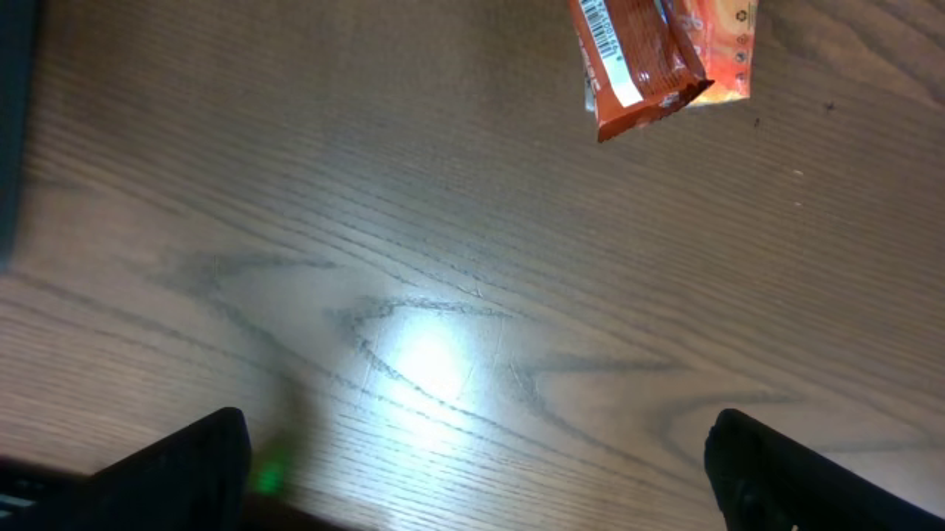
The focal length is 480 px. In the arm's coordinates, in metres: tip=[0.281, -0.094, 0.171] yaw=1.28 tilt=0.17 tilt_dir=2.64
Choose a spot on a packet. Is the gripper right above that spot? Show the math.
Packet: pixel (644, 71)
Spot straight below the gripper: (462, 234)
Offset right in the image ≈ 0.073 m
Offset up in the image ≈ 0.080 m
Image right, in the arm's axes = (cos(yaw), sin(yaw)) = (cos(1.28), sin(1.28)) = (0.287, 0.958)
Image up, in the arm's axes = (-sin(yaw), cos(yaw)) = (-0.958, 0.287)
Move = offset right × image right + offset up × image up = 0.073 × (0.287, 0.958) + 0.080 × (-0.958, 0.287) = (-0.056, 0.093) m
Target = tip + move = (0.281, -0.094) + (-0.056, 0.093) = (0.225, -0.001) m
Distance to move = √((-0.056)² + 0.093²) = 0.109 m
Lined up (within 0.02 m)? 0.109 ≥ 0.02, so no
